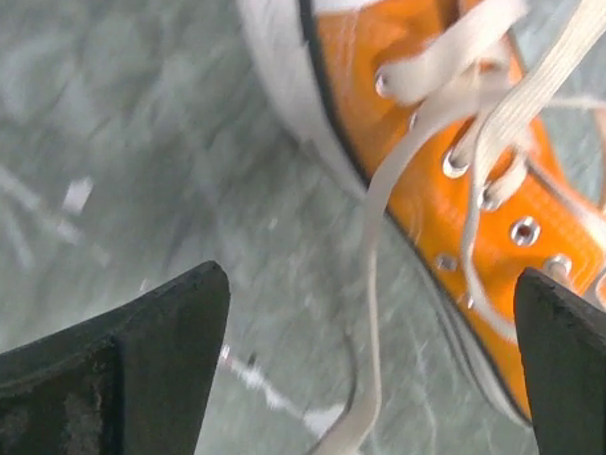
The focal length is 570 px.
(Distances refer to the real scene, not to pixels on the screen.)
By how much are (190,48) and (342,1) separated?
2.06 inches

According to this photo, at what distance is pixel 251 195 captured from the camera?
0.20 m

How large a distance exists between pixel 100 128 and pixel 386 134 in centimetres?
8.2

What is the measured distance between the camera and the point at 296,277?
208mm

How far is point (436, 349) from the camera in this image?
0.799 ft

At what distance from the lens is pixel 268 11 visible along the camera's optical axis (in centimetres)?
15.9

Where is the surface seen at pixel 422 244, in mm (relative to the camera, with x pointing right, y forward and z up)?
(40, 189, -6)

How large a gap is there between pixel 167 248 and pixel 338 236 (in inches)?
2.39

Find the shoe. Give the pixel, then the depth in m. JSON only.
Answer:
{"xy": [435, 173], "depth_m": 0.174}

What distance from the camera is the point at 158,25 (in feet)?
0.57

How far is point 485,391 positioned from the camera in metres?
0.24

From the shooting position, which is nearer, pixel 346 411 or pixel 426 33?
pixel 426 33

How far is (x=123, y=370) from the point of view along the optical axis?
99 millimetres

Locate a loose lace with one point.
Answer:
(357, 421)

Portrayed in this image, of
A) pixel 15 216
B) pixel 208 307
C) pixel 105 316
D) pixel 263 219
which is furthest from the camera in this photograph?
pixel 263 219

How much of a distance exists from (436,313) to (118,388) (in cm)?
16.7

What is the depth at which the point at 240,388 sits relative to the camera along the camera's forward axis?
0.21m

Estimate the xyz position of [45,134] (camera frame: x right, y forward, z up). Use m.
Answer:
(-0.069, 0.168, 0.026)

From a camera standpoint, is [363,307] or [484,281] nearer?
[484,281]
